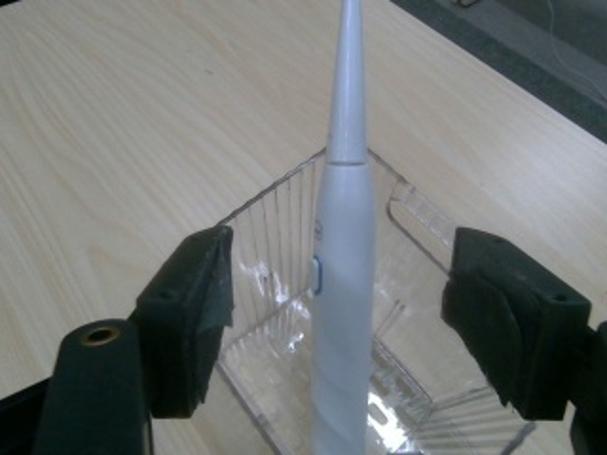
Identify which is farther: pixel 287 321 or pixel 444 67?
pixel 444 67

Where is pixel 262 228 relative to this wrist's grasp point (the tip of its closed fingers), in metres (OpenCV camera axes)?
(-0.025, -0.006, 0.055)

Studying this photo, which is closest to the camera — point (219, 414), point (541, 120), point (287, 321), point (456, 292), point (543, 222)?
point (456, 292)

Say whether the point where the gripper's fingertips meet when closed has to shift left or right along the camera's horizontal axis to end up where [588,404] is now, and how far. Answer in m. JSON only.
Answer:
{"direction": "right", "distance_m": 0.038}

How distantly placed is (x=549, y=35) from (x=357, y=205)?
67.71 inches

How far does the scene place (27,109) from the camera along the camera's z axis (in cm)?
31.2

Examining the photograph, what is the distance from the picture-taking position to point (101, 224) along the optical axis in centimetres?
26.3

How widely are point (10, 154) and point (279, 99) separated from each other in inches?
7.86

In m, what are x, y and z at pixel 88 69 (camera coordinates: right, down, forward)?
(-0.178, -0.131, 0.338)

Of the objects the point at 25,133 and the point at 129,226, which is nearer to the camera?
the point at 129,226

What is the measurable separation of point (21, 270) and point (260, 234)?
0.559ft

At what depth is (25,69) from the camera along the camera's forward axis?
0.334 metres

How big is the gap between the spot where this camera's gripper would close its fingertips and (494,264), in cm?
4.2

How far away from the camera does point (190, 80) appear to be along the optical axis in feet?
1.106

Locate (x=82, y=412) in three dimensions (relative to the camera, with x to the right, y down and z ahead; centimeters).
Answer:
(-2.7, 2.3, 5.1)

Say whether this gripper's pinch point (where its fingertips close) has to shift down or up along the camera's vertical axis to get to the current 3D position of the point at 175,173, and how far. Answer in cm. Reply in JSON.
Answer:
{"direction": "up", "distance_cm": 4.4}

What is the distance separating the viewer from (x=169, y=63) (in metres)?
0.346

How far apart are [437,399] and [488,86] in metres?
0.269

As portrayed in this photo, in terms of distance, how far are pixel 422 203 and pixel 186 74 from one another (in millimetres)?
263

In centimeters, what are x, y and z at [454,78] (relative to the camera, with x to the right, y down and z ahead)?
(13.2, -13.0, 35.9)

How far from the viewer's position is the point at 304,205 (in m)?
0.178

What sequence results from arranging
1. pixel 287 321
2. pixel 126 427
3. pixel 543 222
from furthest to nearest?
pixel 543 222 > pixel 287 321 > pixel 126 427

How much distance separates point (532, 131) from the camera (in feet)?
1.091

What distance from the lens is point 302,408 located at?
0.714ft

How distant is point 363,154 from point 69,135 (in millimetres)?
249

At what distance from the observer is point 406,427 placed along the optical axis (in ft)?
0.709

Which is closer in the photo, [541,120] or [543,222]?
[543,222]
